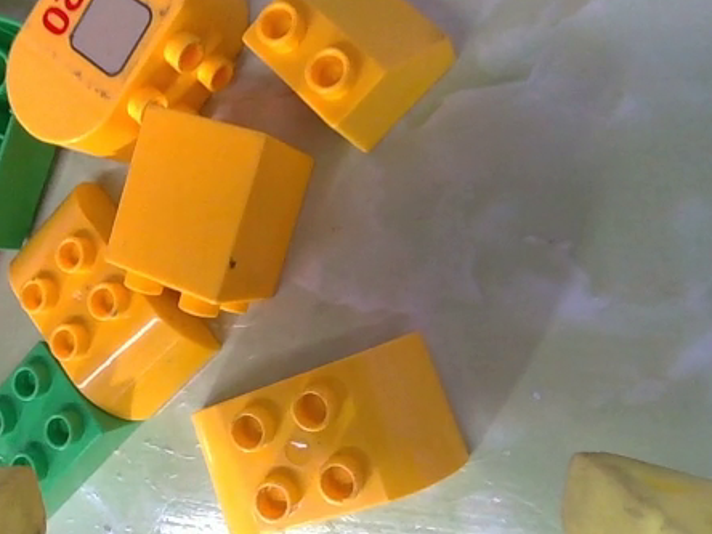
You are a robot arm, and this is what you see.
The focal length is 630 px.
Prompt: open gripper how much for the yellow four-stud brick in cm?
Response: 3.1 centimeters

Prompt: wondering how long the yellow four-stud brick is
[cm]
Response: 6.0 centimeters

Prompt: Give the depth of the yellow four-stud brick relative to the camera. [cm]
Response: 13.7 centimeters

